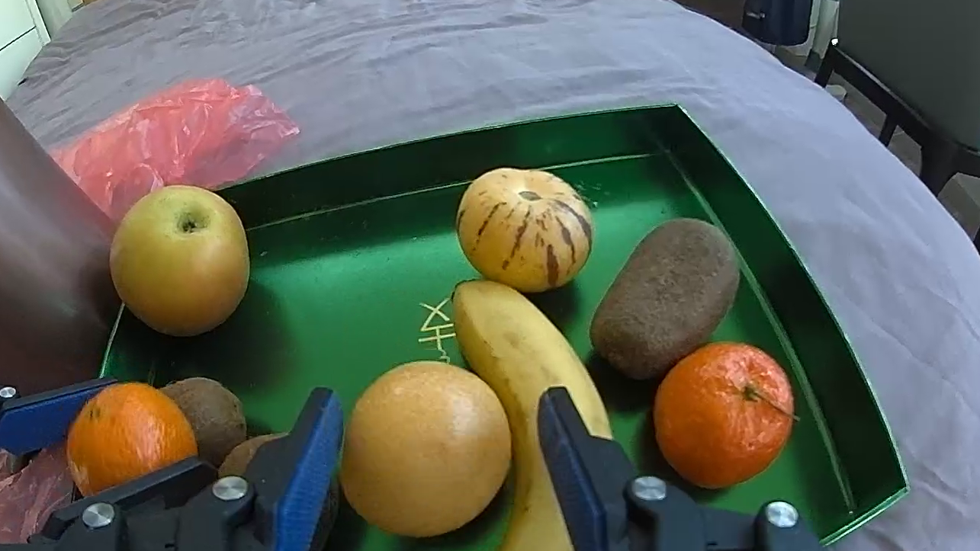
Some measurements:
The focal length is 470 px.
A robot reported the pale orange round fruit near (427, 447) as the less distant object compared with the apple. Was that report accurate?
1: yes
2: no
1: yes
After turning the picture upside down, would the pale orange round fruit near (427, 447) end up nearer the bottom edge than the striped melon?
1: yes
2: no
2: no
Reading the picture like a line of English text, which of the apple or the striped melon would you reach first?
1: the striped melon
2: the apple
2: the apple
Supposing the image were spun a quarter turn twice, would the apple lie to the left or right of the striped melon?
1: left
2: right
2: right
